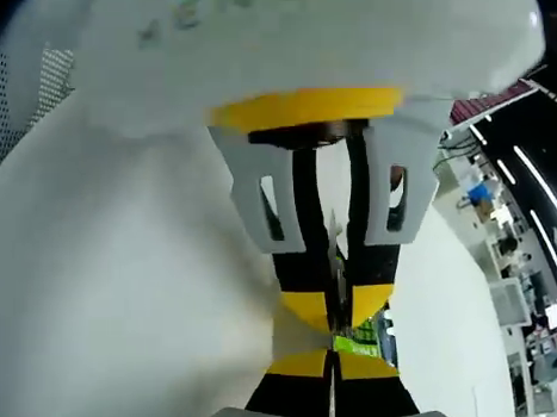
For the surface at (x=464, y=263) and the surface at (x=193, y=303), how much farther from the camera is the first?
1. 0.408 m
2. 0.098 m
3. 0.158 m
4. 0.254 m
Answer: 1. 0.408 m
I'd like the distance from the camera to the surface at (x=523, y=359).
1. 1.093 m
2. 0.647 m
Answer: 1. 1.093 m
Does the surface at (x=475, y=305) sit beyond the 0.8 m mark from the camera?
1. No
2. Yes
Answer: 1. No
Camera distance of the surface at (x=216, y=300)?
1. 0.120 m
2. 0.210 m
Answer: 1. 0.120 m
How much is the distance from the surface at (x=536, y=290) to the surface at (x=523, y=359)?
1. 3.066 m
2. 4.544 m
3. 1.397 m
4. 2.069 m
Answer: 1. 3.066 m
Which sits closer to the camera, the surface at (x=536, y=290) or the surface at (x=477, y=105), in this frame?
1. the surface at (x=536, y=290)
2. the surface at (x=477, y=105)
Answer: 2. the surface at (x=477, y=105)
Find the distance between the surface at (x=216, y=300) and the surface at (x=193, y=303).
Answer: 0.013 m
